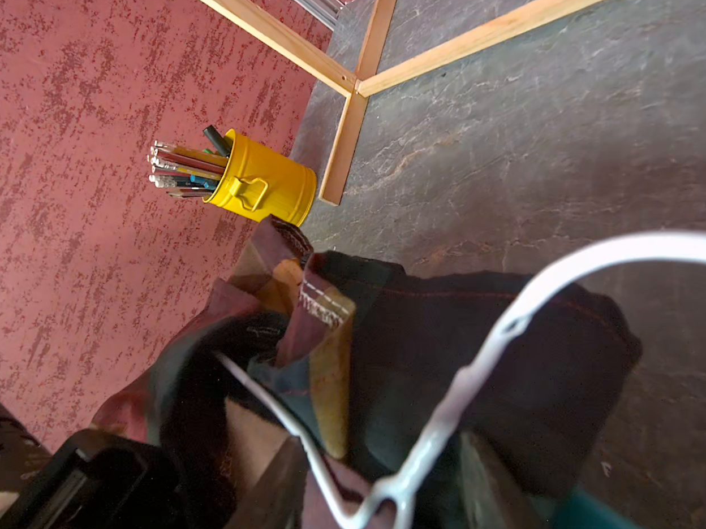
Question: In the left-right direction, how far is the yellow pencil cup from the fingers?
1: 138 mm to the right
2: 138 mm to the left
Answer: 2

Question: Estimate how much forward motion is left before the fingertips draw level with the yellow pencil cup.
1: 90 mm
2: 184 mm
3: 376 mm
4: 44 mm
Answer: 3

